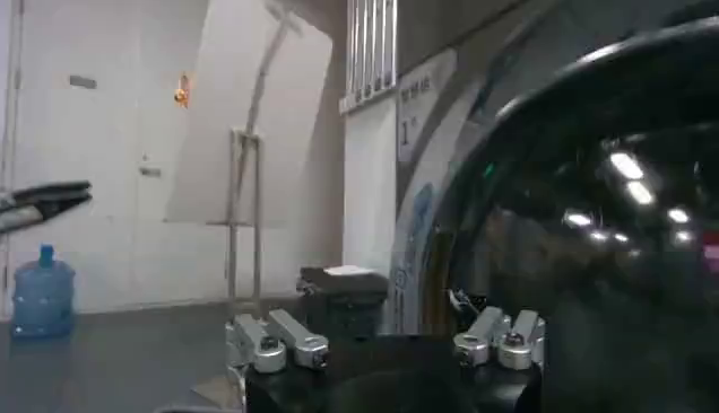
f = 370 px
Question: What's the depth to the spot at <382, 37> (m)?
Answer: Around 1.998 meters

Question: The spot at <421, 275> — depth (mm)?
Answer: Around 404 millimeters

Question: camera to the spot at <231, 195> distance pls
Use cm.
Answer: Around 149.0 centimeters

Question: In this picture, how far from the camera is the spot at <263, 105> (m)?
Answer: Around 1.535 meters

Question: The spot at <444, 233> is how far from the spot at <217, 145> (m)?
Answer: Around 1.231 meters

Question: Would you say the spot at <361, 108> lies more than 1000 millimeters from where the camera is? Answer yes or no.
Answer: Yes

